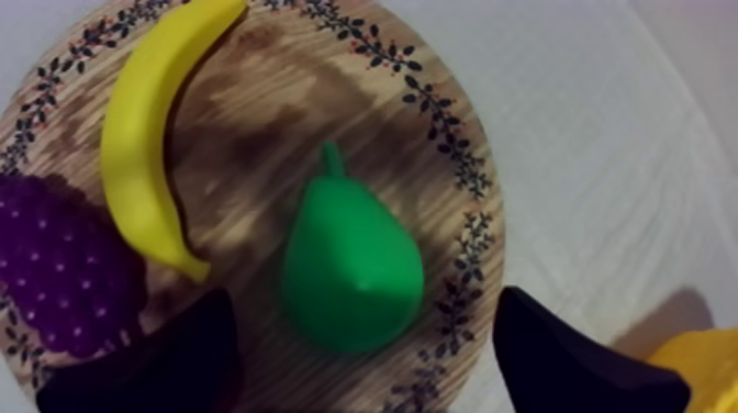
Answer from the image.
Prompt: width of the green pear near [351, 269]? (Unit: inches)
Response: 2.4 in

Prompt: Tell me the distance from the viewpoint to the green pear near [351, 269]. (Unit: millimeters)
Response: 162 mm

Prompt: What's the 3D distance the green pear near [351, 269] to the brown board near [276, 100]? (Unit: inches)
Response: 4.2 in

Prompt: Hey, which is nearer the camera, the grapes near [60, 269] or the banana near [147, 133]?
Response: the grapes

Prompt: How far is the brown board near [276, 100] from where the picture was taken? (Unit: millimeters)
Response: 215 mm

